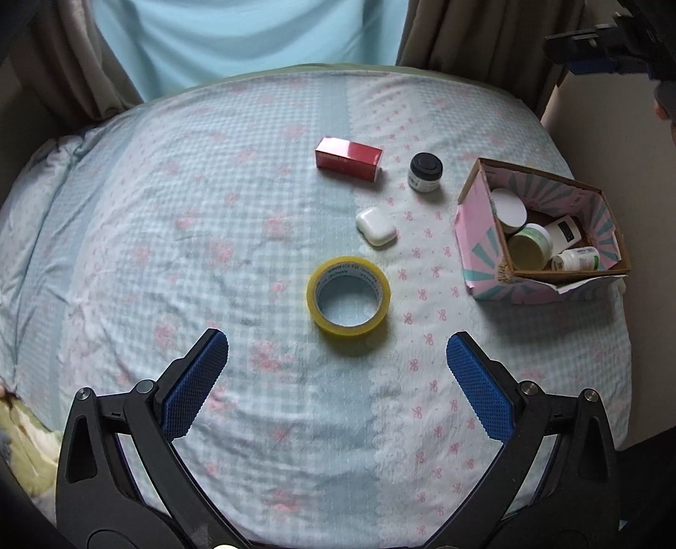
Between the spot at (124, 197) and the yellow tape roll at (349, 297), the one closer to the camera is the yellow tape roll at (349, 297).
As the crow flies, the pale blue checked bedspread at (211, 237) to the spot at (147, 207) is 189 millimetres.
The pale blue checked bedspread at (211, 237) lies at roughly 363 millimetres from the camera.
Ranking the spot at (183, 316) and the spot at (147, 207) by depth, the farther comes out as the spot at (147, 207).
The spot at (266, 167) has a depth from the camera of 423 millimetres.
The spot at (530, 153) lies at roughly 454 millimetres from the camera.
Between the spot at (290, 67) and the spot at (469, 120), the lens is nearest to the spot at (469, 120).
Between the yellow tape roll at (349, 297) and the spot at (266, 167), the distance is 267 millimetres.
